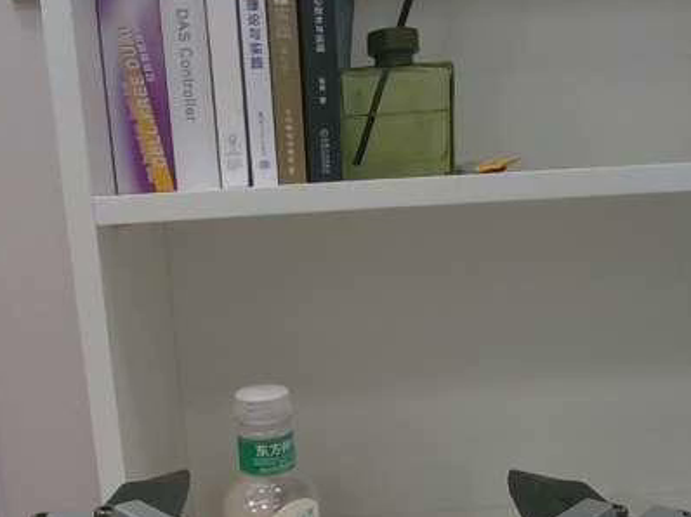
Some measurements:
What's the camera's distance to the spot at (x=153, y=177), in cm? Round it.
48cm
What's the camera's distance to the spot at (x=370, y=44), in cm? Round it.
56cm
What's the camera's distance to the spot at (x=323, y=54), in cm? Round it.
48cm
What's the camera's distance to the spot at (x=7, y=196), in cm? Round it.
66cm
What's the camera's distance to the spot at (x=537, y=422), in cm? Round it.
71cm
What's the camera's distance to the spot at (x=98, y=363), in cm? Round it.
43cm
